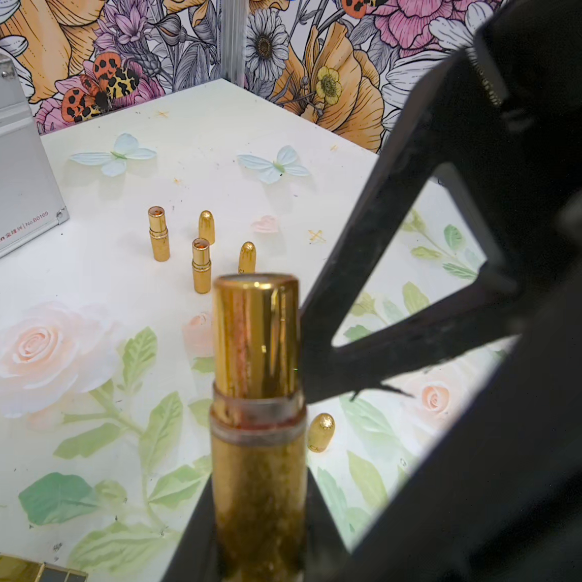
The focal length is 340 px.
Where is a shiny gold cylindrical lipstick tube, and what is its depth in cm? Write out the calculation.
Pixel: (251, 572)
Edges: (211, 441), (305, 440)
Apparent size = √((305 - 211)² + (441 - 440)²) = 94 px
Real size ≈ 1.7 cm
Depth = focal length × real size / apparent size = 340 × 1.7 / 94 = 6.1 cm
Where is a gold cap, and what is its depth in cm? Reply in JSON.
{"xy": [207, 227], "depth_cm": 40.1}
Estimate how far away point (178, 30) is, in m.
0.658
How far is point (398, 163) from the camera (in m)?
0.077
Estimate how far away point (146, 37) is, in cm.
61.7
